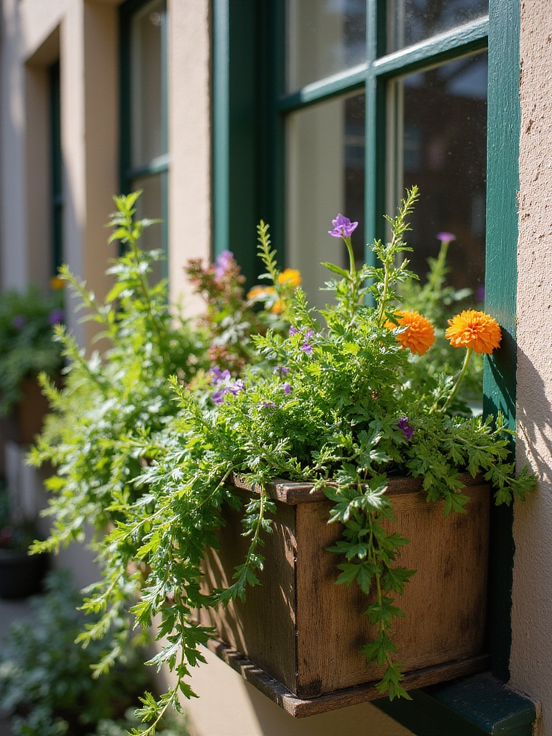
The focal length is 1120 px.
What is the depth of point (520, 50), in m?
1.222
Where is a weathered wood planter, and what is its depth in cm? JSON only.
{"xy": [331, 619], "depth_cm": 116.0}
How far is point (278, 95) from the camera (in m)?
1.767
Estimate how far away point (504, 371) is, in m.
1.246
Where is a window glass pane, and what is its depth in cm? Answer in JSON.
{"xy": [447, 163], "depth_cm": 149.2}
